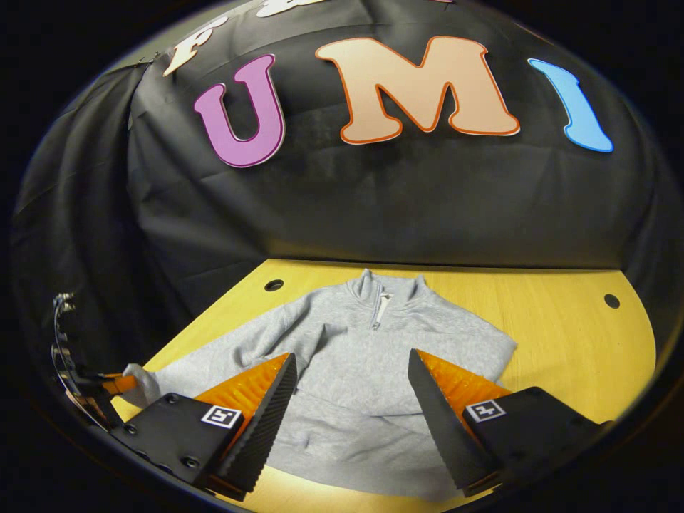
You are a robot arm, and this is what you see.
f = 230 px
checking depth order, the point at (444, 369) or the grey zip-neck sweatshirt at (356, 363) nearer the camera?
Measured from the camera, the closer of the point at (444, 369) and the grey zip-neck sweatshirt at (356, 363) is the point at (444, 369).

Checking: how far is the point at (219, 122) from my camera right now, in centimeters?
The range from the camera to the point at (219, 122) is 41.7 cm.

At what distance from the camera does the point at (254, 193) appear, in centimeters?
The distance from the camera to the point at (254, 193) is 53.9 cm.

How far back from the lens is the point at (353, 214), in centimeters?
The point at (353, 214) is at a depth of 51.7 cm.

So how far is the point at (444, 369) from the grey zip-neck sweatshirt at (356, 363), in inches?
The point at (444, 369) and the grey zip-neck sweatshirt at (356, 363) sit about 8.9 in from each other.

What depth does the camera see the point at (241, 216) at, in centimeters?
From where the picture was taken, the point at (241, 216) is about 59.0 cm away.

